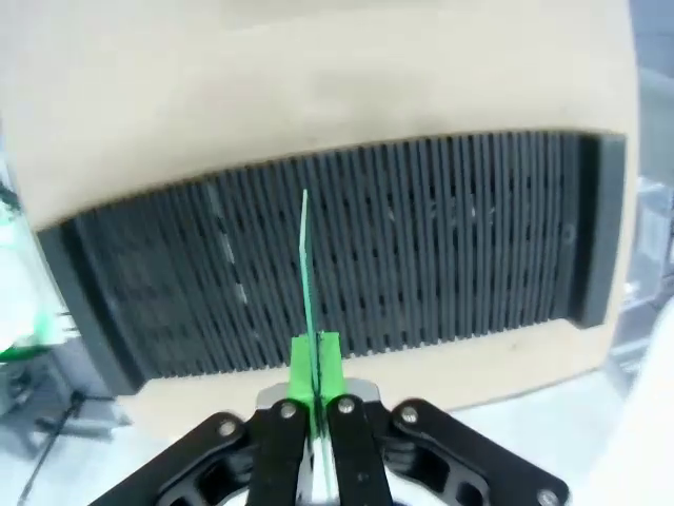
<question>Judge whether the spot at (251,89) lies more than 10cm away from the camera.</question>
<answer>Yes</answer>
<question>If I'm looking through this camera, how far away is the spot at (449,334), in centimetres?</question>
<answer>31.7cm</answer>
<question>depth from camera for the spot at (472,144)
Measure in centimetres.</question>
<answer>25.0cm</answer>
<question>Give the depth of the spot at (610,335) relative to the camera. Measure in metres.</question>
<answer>0.356m</answer>
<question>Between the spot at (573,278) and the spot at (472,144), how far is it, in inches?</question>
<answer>6.0in</answer>
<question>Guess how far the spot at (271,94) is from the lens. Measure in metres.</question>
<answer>0.251m</answer>
